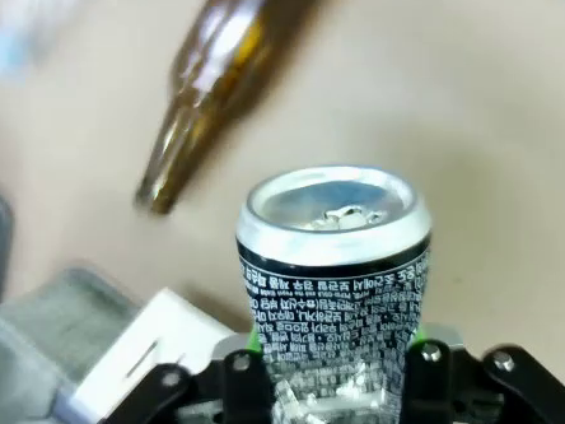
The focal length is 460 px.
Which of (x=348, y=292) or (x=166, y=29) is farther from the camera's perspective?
(x=166, y=29)

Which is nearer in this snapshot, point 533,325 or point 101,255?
point 533,325

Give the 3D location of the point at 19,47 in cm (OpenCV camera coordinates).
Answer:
(-17.0, -10.4, 25.3)

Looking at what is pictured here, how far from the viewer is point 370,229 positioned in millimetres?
105

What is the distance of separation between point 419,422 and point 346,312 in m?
0.03

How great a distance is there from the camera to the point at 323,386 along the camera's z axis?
11.5 centimetres

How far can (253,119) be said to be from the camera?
244 mm

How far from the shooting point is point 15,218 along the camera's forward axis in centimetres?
32.5

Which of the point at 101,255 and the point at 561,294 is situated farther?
the point at 101,255

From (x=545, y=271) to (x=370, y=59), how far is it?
0.14 meters

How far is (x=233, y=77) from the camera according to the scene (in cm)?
23.3

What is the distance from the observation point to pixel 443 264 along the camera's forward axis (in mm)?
222

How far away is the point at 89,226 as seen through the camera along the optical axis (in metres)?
0.30

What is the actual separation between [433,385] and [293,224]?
5.0cm

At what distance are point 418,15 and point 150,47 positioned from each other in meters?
0.15

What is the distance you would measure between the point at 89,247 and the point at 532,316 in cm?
28.2

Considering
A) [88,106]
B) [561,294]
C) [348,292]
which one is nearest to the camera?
[348,292]

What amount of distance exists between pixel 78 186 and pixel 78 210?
0.056 feet

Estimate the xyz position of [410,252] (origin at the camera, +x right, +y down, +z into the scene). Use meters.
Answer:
(0.030, 0.010, 0.106)

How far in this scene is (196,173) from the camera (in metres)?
0.27

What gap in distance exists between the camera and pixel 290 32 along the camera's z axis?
22.6cm

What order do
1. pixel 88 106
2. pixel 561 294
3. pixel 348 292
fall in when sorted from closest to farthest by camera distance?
pixel 348 292
pixel 561 294
pixel 88 106

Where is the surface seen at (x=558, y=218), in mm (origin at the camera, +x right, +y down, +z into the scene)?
(134, 4, 200)
